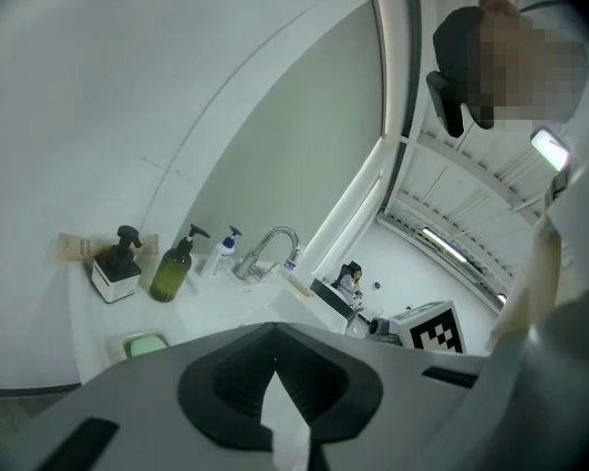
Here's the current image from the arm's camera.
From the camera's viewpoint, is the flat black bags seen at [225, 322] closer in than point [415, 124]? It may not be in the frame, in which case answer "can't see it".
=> can't see it
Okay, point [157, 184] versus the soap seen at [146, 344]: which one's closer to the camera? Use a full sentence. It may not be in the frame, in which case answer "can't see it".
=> For point [157, 184] versus the soap seen at [146, 344], closer to the camera is the soap seen at [146, 344].
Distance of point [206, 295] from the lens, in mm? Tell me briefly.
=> Point [206, 295] sits 389 mm from the camera.
